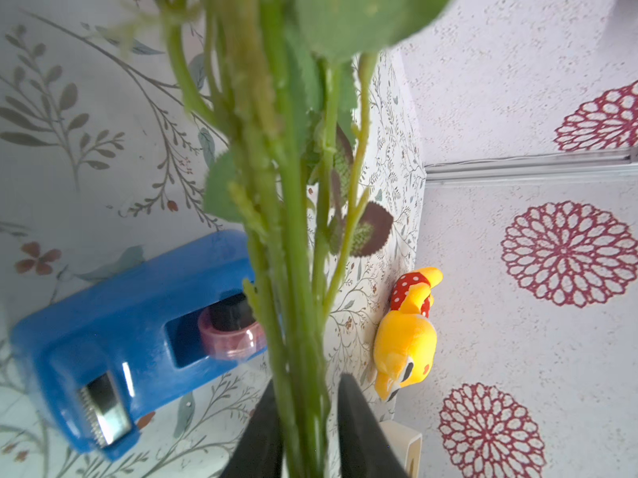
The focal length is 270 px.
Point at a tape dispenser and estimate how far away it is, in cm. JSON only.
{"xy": [132, 326], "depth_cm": 10.2}
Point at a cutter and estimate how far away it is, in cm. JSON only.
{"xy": [103, 410], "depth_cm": 8.8}
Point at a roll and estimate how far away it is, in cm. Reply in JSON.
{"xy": [229, 337], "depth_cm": 11.9}
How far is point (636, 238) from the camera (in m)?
0.48
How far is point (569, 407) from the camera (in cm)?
45.8
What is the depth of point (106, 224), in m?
0.12
